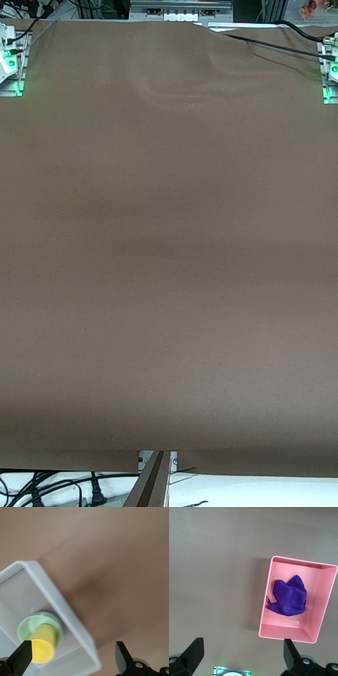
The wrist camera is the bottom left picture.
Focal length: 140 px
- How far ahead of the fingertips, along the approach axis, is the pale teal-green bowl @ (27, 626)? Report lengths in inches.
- 10 in.
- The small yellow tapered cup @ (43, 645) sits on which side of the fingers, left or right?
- Left.
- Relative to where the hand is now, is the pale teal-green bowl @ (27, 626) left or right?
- Left.
